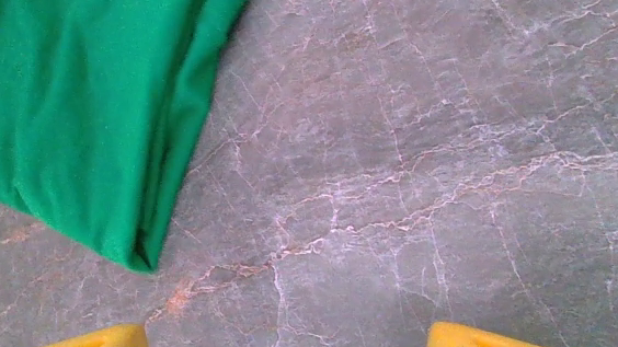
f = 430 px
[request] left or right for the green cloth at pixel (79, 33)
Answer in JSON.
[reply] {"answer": "left"}
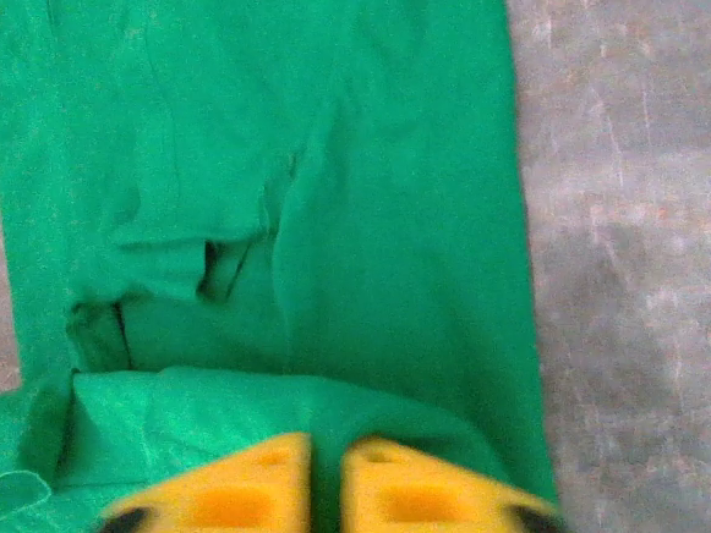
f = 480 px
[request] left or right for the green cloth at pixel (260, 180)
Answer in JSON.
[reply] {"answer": "left"}
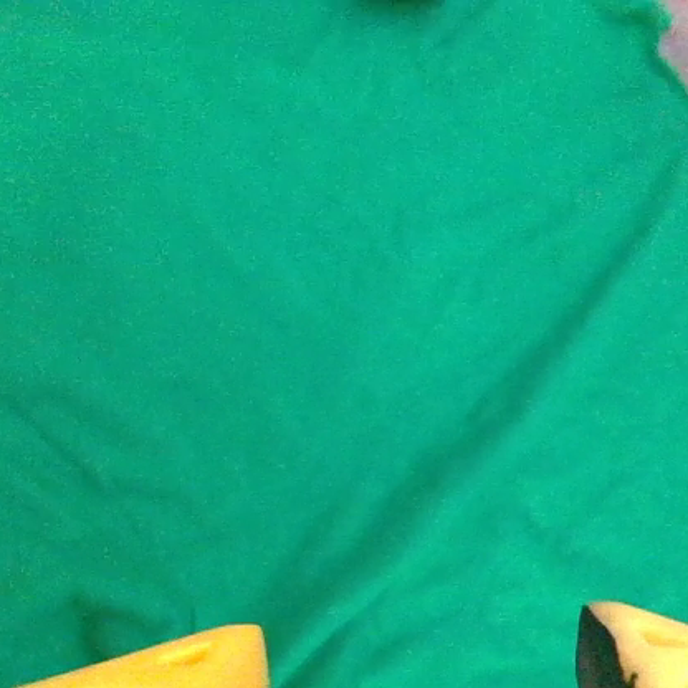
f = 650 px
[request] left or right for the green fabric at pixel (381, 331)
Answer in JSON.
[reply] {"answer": "left"}
